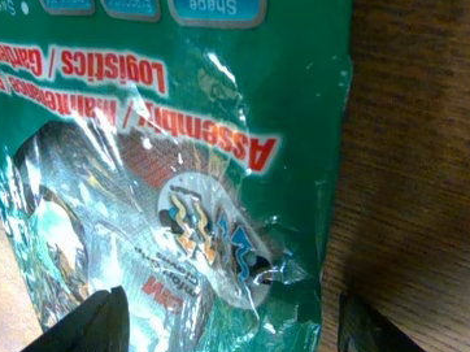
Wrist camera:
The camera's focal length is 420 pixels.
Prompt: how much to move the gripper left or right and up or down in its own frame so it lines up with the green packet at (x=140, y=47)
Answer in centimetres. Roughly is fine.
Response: 2 cm left, 6 cm up

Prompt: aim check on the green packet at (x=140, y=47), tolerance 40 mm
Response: no

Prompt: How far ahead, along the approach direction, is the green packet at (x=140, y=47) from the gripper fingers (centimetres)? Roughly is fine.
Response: 1 cm

